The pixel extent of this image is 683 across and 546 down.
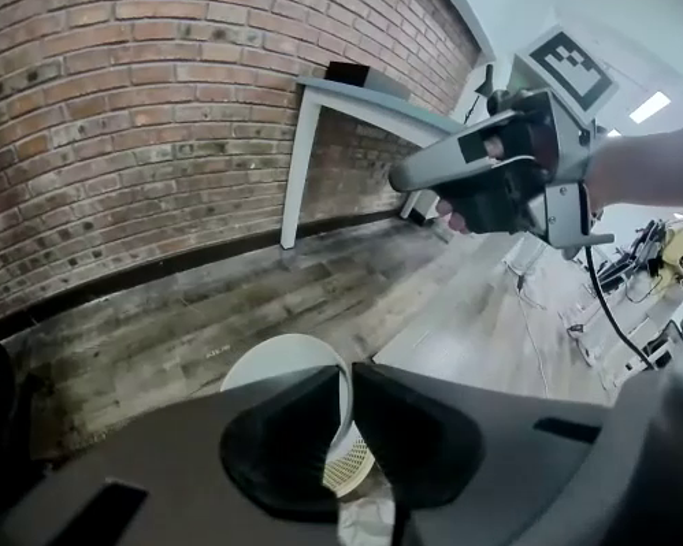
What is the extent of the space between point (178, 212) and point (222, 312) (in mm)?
398

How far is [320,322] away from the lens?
81.5cm

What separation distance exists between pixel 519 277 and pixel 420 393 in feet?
7.196

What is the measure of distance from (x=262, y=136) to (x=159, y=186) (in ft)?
1.267

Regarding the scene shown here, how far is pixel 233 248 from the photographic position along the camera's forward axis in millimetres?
875

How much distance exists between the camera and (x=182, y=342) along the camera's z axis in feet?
1.924

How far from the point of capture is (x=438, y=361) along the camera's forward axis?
0.833 meters

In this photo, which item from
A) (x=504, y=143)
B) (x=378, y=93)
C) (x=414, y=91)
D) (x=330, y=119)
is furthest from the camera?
(x=414, y=91)

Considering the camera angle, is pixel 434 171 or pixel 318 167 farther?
pixel 318 167

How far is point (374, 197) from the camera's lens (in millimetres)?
1318

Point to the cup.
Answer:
[281,363]

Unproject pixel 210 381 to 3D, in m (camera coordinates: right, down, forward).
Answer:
(-0.406, 0.339, 0.544)

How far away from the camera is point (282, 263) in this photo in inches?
38.20

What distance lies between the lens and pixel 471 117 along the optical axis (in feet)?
3.591

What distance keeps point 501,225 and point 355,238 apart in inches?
45.26

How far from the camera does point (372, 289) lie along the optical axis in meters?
1.026

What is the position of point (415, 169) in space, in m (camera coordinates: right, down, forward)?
(0.053, -0.075, 0.135)

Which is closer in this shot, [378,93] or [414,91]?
[378,93]
